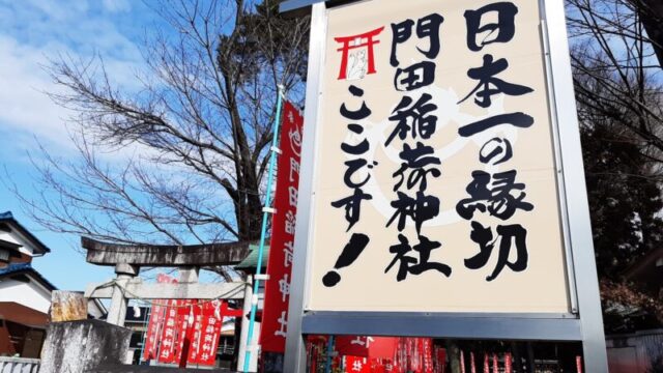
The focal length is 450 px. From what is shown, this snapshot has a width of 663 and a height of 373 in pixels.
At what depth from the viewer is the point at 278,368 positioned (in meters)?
6.31

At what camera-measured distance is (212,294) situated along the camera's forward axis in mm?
9211

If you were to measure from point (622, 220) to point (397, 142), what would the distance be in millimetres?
19253

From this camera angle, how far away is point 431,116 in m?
2.97

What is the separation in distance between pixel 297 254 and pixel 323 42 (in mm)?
1686

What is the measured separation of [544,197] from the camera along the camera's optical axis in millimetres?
2496

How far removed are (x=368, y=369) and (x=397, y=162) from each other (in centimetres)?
844

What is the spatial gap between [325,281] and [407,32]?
1892 mm

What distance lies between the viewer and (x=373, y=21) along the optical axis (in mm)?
3465

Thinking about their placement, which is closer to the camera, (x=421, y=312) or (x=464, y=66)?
(x=421, y=312)

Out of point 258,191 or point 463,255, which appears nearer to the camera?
point 463,255

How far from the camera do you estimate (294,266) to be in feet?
9.59

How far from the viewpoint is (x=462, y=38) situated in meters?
3.08

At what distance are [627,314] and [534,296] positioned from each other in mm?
18183

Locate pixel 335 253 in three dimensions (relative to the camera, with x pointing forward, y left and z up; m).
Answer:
(2.89, -0.02, -0.43)

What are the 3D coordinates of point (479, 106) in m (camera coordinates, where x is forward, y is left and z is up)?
(2.83, -0.93, 0.51)

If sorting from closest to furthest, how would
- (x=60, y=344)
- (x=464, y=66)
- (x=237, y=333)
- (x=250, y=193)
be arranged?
(x=464, y=66) → (x=60, y=344) → (x=237, y=333) → (x=250, y=193)

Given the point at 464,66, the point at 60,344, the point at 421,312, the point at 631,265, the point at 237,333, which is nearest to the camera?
the point at 421,312

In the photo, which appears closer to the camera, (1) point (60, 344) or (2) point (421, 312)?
(2) point (421, 312)

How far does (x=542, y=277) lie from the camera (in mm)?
2363

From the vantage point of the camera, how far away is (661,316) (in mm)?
11094

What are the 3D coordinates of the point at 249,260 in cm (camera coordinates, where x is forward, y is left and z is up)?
(881, 162, -146)

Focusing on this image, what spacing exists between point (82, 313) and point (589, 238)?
1067 centimetres
